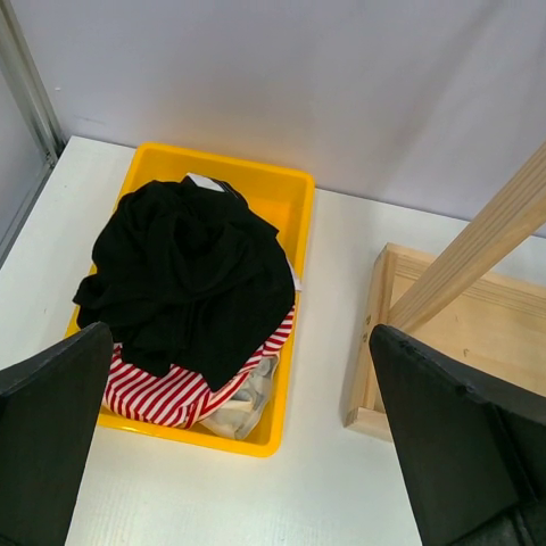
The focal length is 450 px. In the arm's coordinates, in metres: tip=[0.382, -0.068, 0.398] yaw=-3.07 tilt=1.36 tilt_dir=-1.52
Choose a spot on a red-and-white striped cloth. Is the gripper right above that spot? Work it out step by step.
Red-and-white striped cloth: at (179, 398)
Spot straight below the gripper: (213, 459)
Offset right in the image ≈ -0.038 m
Offset up in the image ≈ 0.043 m
Image right, in the arm's axes = (cos(yaw), sin(yaw)) = (cos(-3.07), sin(-3.07)) = (-0.997, -0.072)
Image up, in the arm's axes = (-sin(yaw), cos(yaw)) = (0.072, -0.997)
Move = offset right × image right + offset up × image up = -0.038 × (-0.997, -0.072) + 0.043 × (0.072, -0.997) = (0.041, -0.040) m
New position = tip + move = (0.382, -0.068) + (0.041, -0.040) = (0.423, -0.108) m
Distance to move = √(0.041² + (-0.040)²) = 0.057 m
Lined up (within 0.02 m)? 0.057 ≥ 0.02, so no
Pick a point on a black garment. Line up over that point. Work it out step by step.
Black garment: at (192, 289)
Spot straight below the gripper: (213, 459)
Offset right in the image ≈ -0.028 m
Offset up in the image ≈ 0.120 m
Image right, in the arm's axes = (cos(yaw), sin(yaw)) = (cos(-3.07), sin(-3.07)) = (-0.997, -0.072)
Image up, in the arm's axes = (-sin(yaw), cos(yaw)) = (0.072, -0.997)
Move = offset right × image right + offset up × image up = -0.028 × (-0.997, -0.072) + 0.120 × (0.072, -0.997) = (0.037, -0.118) m
New position = tip + move = (0.382, -0.068) + (0.037, -0.118) = (0.419, -0.186) m
Distance to move = √(0.037² + (-0.118)²) = 0.124 m
Lined up already (within 0.02 m)? 0.124 ≥ 0.02, so no
